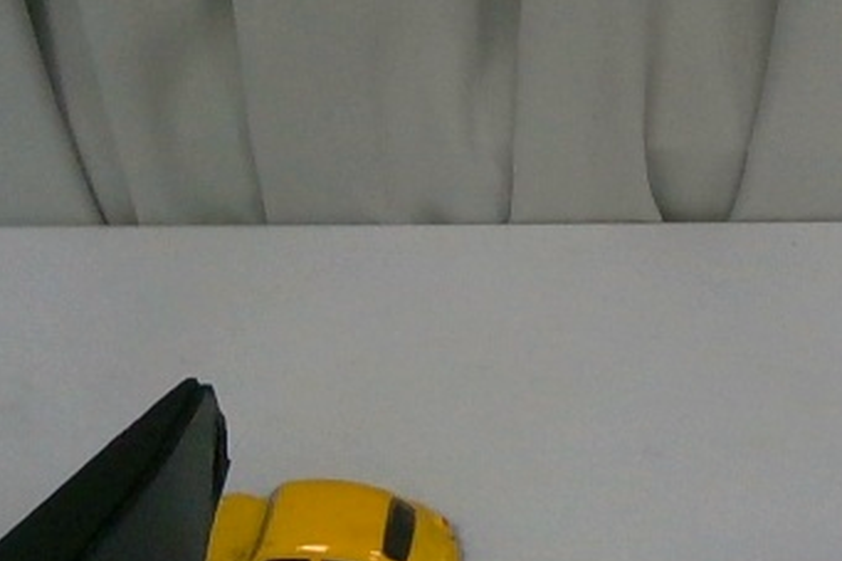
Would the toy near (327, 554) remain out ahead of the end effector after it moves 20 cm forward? No.
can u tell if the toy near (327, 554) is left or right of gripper Should be left.
